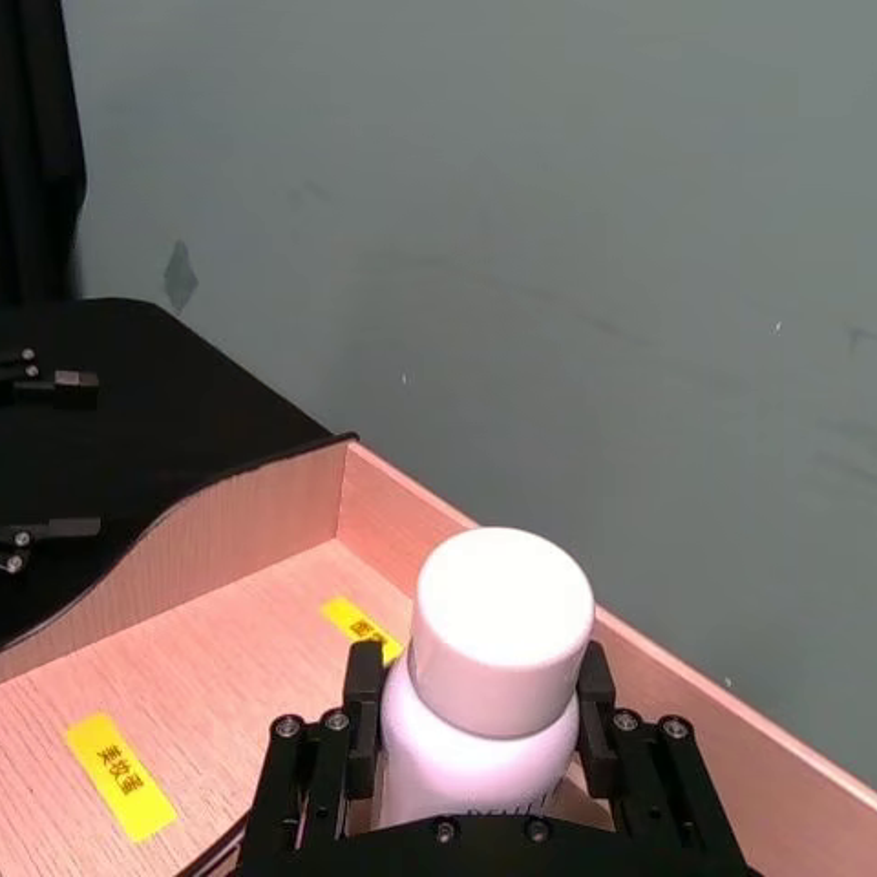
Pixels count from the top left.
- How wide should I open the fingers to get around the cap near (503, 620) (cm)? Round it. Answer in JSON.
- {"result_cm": 3}
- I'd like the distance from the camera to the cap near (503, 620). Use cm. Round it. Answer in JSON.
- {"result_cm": 13}
